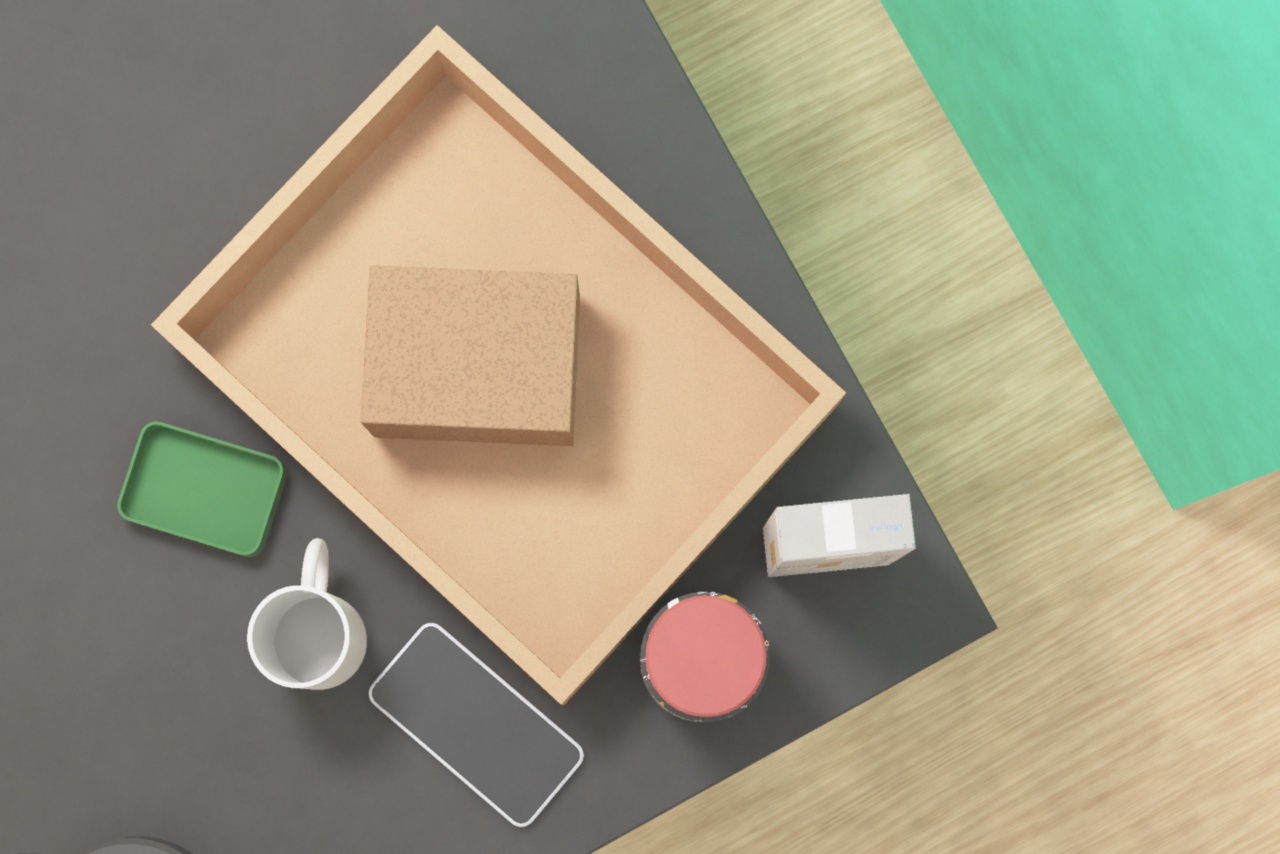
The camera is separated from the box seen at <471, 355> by 1.7 m.
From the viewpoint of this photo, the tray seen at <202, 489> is 1.7 m away.
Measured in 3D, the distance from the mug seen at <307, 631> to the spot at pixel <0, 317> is 0.3 m.
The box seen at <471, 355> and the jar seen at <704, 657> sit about 0.3 m from each other.
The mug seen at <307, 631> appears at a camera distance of 1.7 m.
